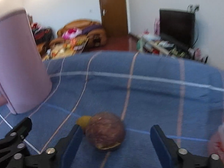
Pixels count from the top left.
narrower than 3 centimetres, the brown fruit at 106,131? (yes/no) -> no
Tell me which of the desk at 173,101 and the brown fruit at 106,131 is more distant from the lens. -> the desk
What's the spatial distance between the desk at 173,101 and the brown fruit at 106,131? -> about 12.0 centimetres
